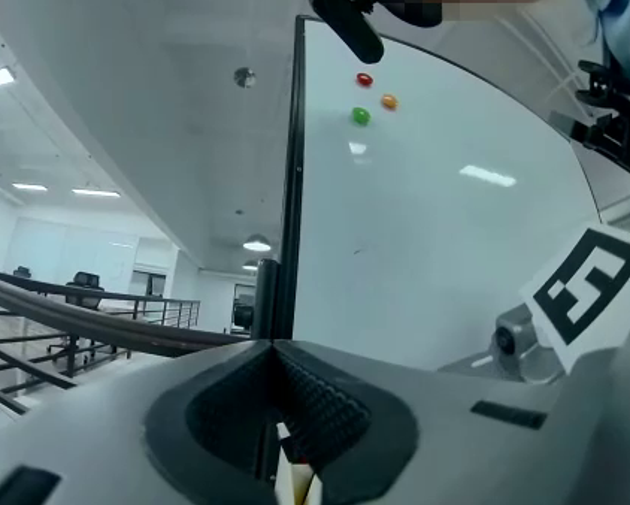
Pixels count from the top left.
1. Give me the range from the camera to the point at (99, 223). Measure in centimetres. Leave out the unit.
343.7
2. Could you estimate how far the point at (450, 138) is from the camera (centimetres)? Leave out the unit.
34.7
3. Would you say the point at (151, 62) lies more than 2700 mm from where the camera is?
nope
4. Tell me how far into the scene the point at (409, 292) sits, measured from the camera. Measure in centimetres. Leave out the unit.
25.8
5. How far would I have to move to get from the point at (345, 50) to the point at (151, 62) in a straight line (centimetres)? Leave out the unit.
221.5
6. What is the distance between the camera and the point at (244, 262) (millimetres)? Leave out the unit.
4963
